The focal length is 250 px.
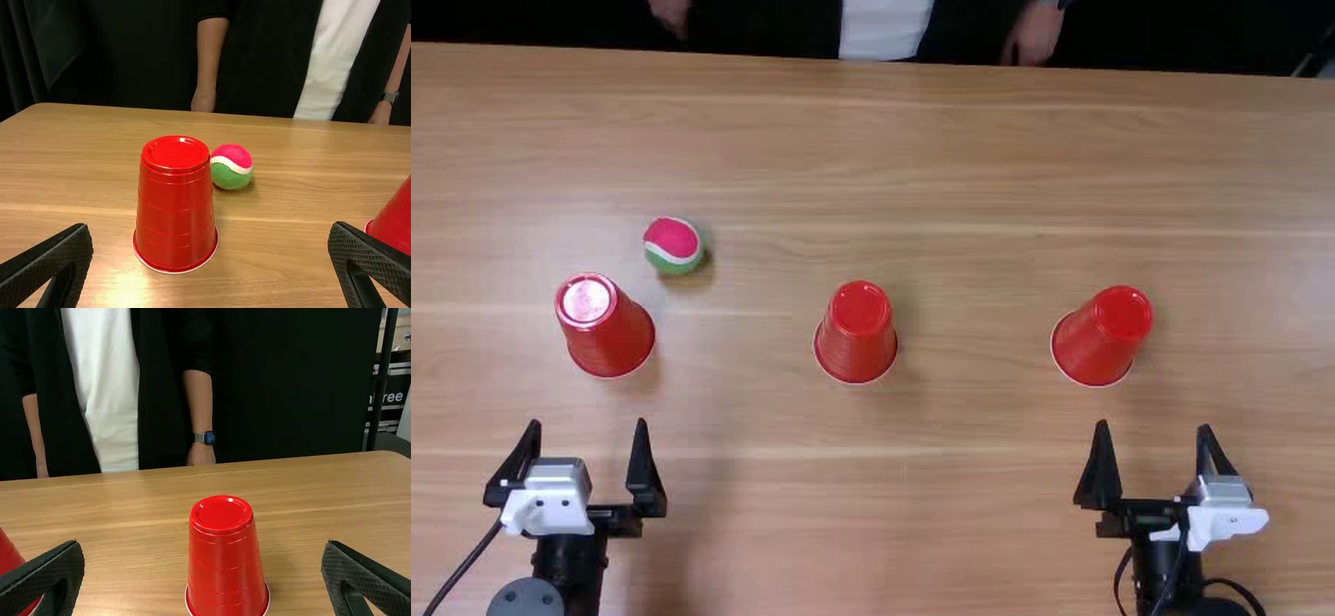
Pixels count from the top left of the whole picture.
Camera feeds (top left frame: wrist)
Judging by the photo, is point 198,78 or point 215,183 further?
point 198,78

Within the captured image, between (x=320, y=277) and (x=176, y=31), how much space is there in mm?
558

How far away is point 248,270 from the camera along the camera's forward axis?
25.4cm

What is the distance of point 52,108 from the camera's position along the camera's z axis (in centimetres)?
58.1

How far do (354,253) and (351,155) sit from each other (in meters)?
0.47

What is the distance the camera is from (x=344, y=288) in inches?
2.89

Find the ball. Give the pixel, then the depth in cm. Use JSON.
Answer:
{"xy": [230, 166], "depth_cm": 32.9}

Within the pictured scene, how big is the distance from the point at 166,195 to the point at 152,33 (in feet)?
1.61

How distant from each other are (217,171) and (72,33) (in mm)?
506

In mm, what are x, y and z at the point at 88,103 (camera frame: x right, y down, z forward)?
(-327, -133, 684)

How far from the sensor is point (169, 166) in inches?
8.17

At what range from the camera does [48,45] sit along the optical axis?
0.59m

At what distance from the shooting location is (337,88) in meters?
0.62

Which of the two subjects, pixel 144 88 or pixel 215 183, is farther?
pixel 144 88

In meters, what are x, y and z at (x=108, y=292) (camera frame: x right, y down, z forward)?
(-0.090, 0.127, 0.226)

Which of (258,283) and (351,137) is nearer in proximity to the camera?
(258,283)

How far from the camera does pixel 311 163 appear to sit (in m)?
0.45

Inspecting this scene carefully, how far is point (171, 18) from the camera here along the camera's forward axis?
568mm
